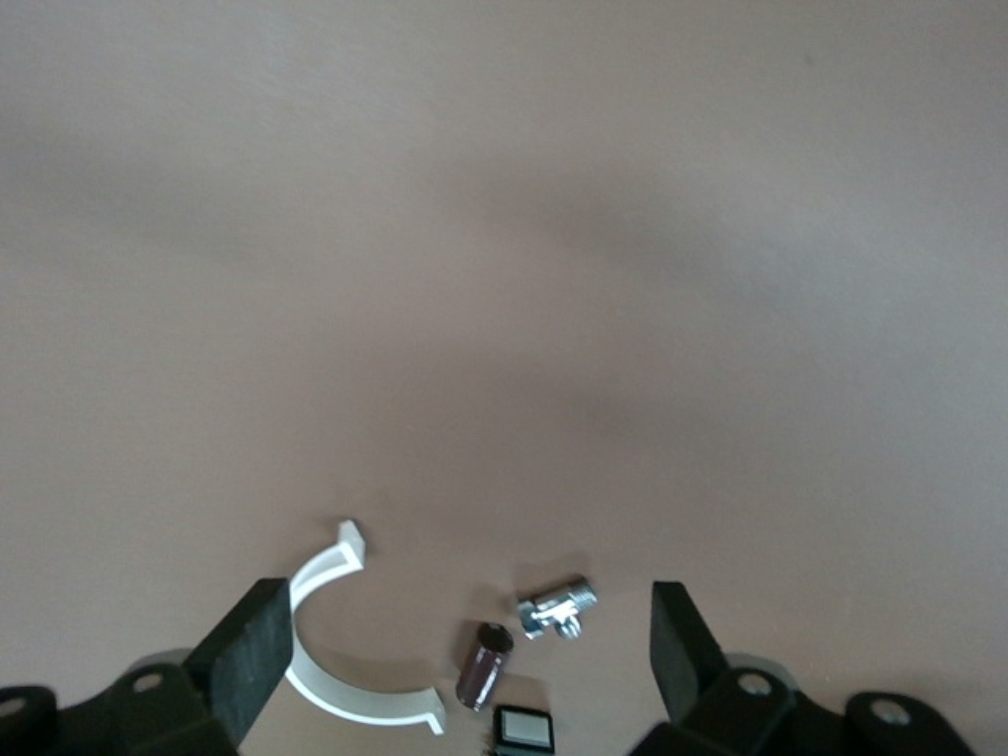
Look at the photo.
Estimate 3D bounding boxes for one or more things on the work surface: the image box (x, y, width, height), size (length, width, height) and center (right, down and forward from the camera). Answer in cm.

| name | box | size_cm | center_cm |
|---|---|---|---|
| silver metal fitting | [518, 576, 80, 63] | [5.8, 3.9, 2.0] | [4.3, 17.6, 45.9] |
| dark brown cylinder | [455, 624, 58, 86] | [6.2, 2.6, 2.8] | [-1.8, 22.0, 46.9] |

